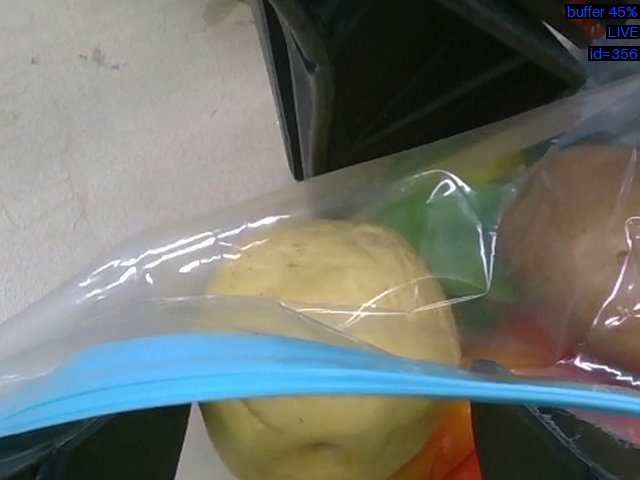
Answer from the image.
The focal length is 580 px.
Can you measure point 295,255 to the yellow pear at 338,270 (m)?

That's roughly 0.012 metres.

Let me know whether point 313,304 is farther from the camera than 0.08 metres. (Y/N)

Y

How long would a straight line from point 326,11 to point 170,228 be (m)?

0.154 metres or so.

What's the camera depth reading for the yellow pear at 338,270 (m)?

The depth is 0.137 metres.

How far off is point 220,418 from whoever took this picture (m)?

0.131 metres from the camera.

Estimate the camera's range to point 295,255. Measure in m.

0.141 metres from the camera.

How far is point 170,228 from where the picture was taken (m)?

Maybe 0.237 metres.

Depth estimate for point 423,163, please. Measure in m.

0.155 metres from the camera.

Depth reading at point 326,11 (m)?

Roughly 0.100 metres.

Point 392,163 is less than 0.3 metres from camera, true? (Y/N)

Y

